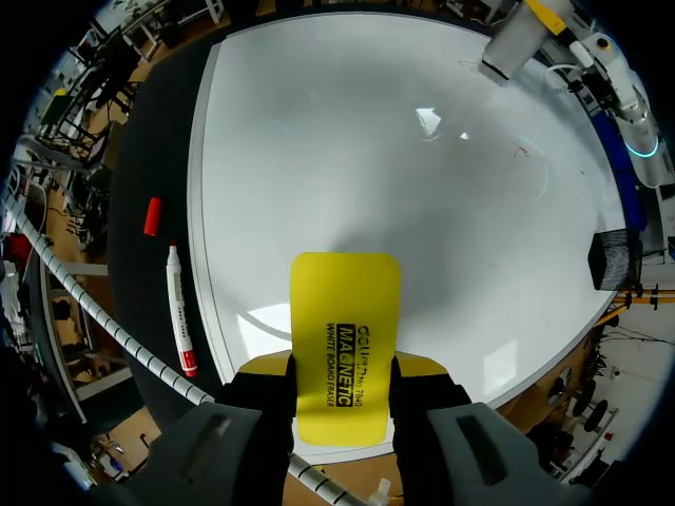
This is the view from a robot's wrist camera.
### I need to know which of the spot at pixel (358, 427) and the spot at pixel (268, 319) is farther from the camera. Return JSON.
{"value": "spot at pixel (268, 319)"}

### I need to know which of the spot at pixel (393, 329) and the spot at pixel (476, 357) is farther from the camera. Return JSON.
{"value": "spot at pixel (476, 357)"}

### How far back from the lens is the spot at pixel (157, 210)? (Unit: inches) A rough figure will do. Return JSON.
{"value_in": 6}

